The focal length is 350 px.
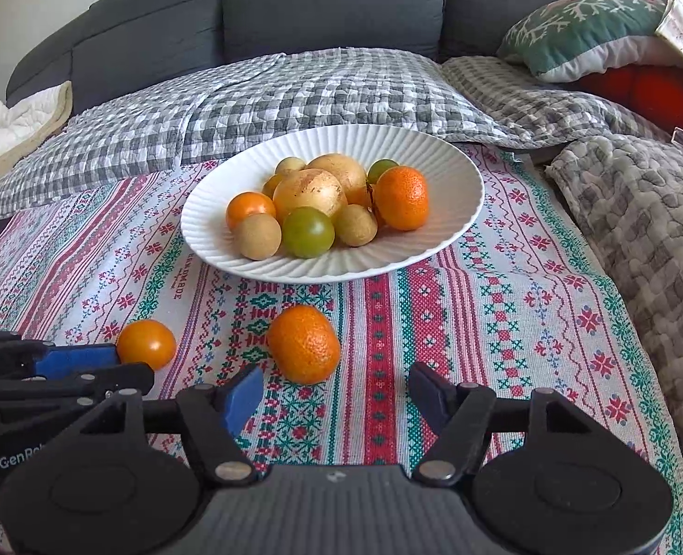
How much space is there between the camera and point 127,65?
73.1cm

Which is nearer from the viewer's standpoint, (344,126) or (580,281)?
(580,281)

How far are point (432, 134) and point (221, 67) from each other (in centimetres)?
66.5

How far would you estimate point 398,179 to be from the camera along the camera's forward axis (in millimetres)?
193

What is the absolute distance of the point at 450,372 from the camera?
0.532 ft

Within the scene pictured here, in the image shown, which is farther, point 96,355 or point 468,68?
point 468,68

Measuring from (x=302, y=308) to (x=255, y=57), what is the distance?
0.792m

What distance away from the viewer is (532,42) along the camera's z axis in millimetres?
344

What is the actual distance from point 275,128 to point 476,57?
1.826ft

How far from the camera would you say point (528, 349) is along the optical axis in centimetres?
16.2

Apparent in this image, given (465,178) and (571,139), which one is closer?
(465,178)

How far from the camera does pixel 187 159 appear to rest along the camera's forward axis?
14.54 inches

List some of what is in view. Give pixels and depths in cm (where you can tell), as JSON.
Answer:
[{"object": "grey blanket", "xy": [639, 215]}, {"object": "dimpled mandarin", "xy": [303, 344], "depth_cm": 15.0}, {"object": "white ribbed plate", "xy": [337, 271], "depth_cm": 16.9}]

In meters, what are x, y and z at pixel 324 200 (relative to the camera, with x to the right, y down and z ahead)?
(-0.010, -0.046, 0.206)

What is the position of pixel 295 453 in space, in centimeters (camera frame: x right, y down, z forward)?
(-2.1, 7.8, 13.9)

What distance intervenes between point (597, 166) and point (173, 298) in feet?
1.182

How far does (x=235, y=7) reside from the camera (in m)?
0.668

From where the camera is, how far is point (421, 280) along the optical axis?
0.196 metres
